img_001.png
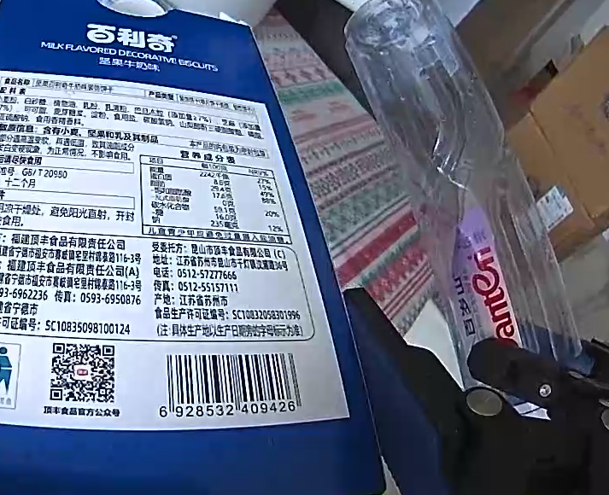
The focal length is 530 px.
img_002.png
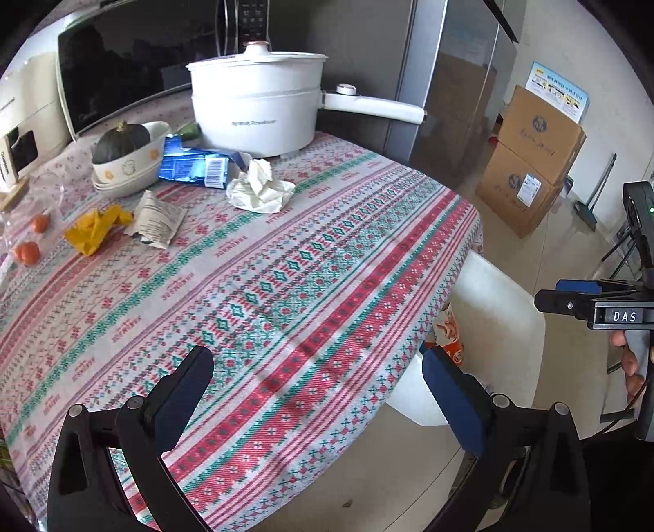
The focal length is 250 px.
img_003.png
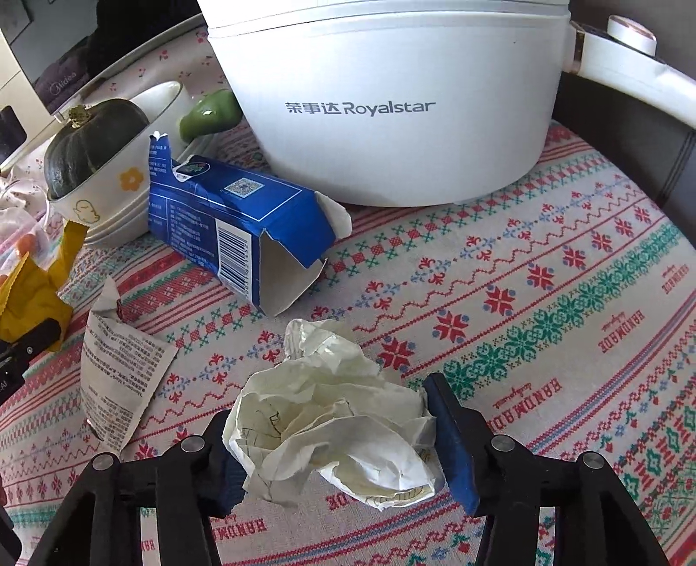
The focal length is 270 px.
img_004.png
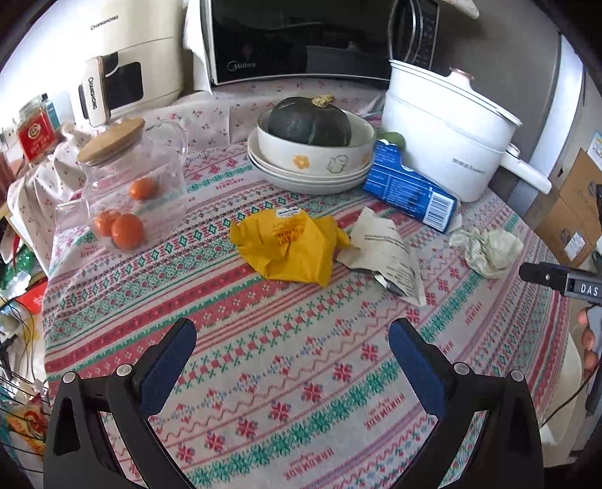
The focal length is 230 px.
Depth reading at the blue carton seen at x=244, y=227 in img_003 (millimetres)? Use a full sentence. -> From the lens, the blue carton seen at x=244, y=227 in img_003 is about 129 mm away.
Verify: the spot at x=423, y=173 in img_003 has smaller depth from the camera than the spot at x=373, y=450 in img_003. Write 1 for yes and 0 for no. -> 0
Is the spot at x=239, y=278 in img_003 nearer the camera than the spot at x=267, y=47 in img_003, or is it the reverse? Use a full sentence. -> For the spot at x=239, y=278 in img_003 versus the spot at x=267, y=47 in img_003, closer to the camera is the spot at x=267, y=47 in img_003.
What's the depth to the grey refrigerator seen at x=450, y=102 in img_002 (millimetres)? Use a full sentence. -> The camera is separated from the grey refrigerator seen at x=450, y=102 in img_002 by 457 mm.
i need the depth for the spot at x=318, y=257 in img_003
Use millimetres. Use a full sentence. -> The spot at x=318, y=257 in img_003 is at a depth of 145 mm.
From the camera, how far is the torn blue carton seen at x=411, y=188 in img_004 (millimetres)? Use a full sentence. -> In camera coordinates, the torn blue carton seen at x=411, y=188 in img_004 has a depth of 246 mm.
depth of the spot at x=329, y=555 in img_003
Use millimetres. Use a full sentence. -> The distance from the camera to the spot at x=329, y=555 in img_003 is 93 mm.
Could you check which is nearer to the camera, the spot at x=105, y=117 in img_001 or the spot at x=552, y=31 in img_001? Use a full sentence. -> When the spot at x=105, y=117 in img_001 and the spot at x=552, y=31 in img_001 are compared by distance to the camera, the closer is the spot at x=105, y=117 in img_001.
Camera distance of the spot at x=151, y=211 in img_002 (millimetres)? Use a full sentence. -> Looking through the camera, the spot at x=151, y=211 in img_002 is about 240 mm away.
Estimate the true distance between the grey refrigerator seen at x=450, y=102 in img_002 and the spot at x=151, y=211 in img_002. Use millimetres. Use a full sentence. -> The grey refrigerator seen at x=450, y=102 in img_002 and the spot at x=151, y=211 in img_002 are 674 mm apart.
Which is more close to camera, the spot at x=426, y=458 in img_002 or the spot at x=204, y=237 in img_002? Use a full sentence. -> Comparing the spot at x=426, y=458 in img_002 and the spot at x=204, y=237 in img_002, the smaller distance from the camera belongs to the spot at x=204, y=237 in img_002.
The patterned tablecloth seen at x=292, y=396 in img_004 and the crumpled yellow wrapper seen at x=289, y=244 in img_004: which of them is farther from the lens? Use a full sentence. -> Depth comparison of the patterned tablecloth seen at x=292, y=396 in img_004 and the crumpled yellow wrapper seen at x=289, y=244 in img_004: the farther is the crumpled yellow wrapper.
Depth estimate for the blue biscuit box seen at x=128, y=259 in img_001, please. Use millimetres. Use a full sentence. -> The blue biscuit box seen at x=128, y=259 in img_001 is at a depth of 101 mm.
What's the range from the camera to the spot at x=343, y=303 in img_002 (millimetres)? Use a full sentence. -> The estimated depth of the spot at x=343, y=303 in img_002 from the camera is 223 mm.
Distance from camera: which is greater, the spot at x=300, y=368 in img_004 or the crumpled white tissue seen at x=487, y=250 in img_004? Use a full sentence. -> When the spot at x=300, y=368 in img_004 and the crumpled white tissue seen at x=487, y=250 in img_004 are compared by camera distance, the farther is the crumpled white tissue seen at x=487, y=250 in img_004.
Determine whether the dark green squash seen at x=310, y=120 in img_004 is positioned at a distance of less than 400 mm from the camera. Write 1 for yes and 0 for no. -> 1
